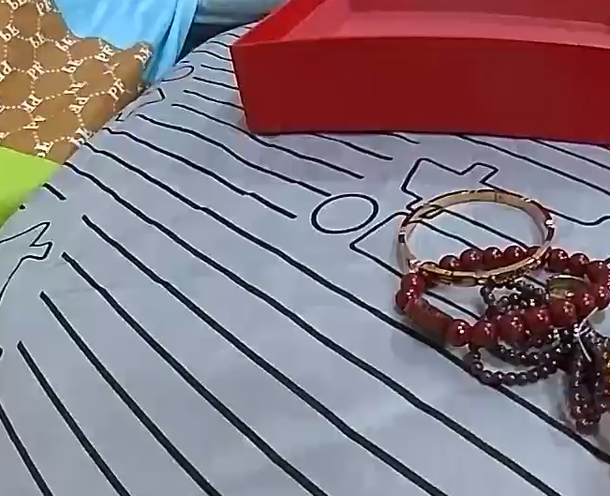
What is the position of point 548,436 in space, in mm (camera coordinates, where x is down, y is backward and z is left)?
(47, -133, -63)

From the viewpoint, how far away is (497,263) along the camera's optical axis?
0.18 meters

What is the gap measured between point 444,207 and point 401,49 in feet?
0.26

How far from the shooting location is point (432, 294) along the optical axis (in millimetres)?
184

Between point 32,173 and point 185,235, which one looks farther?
point 32,173

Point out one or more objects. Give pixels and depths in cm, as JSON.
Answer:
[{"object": "striped sheet", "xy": [271, 465], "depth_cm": 14.0}, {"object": "red tray", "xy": [486, 97], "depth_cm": 24.9}]

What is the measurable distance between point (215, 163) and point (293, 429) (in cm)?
15.8

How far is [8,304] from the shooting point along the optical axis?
215 millimetres

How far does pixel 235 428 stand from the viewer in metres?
0.15

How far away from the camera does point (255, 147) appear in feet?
0.93

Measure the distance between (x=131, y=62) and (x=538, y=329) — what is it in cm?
37.0

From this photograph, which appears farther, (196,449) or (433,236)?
(433,236)

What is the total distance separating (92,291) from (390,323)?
0.376 ft

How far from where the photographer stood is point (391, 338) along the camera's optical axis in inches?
6.66

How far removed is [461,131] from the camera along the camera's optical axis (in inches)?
10.36

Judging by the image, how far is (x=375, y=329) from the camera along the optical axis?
6.79 inches

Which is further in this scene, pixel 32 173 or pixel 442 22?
pixel 442 22

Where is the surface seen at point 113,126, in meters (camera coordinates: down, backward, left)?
(-0.080, -0.349, 0.121)
